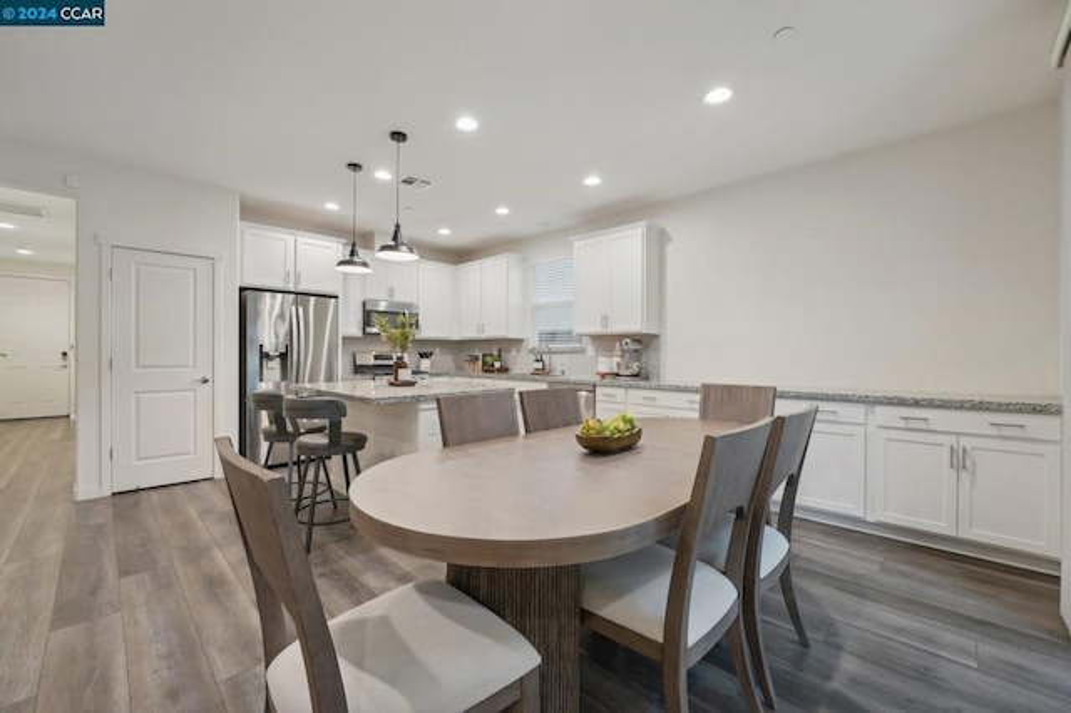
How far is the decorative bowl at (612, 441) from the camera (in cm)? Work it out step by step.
Opposite edges: (576, 442), (642, 436)
Physical size ≈ 23.8 cm
Size in the image = sqrt((642 - 576)^2 + (442 - 436)^2) = 66 px
Focal length ≈ 470 px
Depth = focal length * physical size / size in the image = 470 * 23.8 / 66 = 169.5 cm
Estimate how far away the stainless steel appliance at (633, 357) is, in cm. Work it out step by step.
Opposite edges: (631, 337), (632, 377)
Physical size ≈ 39.4 cm
Size in the image = sqrt((632 - 631)^2 + (377 - 337)^2) = 40 px
Depth = focal length * physical size / size in the image = 470 * 39.4 / 40 = 462.9 cm
